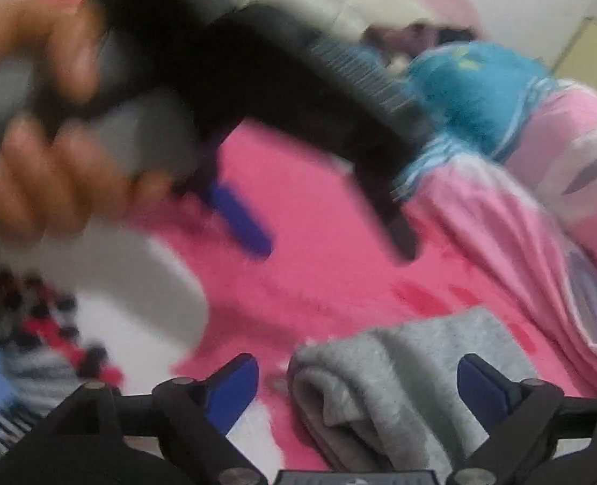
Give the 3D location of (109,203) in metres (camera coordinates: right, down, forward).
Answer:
(-0.067, -0.014, 0.131)

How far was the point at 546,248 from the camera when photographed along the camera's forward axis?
17.45 inches

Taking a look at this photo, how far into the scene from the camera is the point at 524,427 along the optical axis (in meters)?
0.063

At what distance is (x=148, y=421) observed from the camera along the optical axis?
0.268 feet

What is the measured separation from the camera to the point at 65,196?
118mm

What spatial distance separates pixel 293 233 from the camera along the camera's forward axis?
1.018 ft

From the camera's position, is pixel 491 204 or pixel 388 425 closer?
pixel 388 425

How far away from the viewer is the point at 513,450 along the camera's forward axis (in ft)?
0.184

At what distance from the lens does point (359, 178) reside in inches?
5.87

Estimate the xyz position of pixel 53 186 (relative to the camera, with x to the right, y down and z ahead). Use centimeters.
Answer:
(-8.0, -1.9, 11.3)

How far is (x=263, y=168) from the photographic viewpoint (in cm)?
38.5

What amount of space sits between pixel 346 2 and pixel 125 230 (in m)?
1.110

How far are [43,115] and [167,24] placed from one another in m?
0.052

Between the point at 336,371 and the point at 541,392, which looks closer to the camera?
the point at 541,392

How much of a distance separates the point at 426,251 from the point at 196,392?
390 millimetres

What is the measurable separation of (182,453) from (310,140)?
11.3cm

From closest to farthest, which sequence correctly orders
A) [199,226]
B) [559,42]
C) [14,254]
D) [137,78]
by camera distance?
[137,78] < [14,254] < [199,226] < [559,42]

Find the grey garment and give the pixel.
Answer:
[403,381]
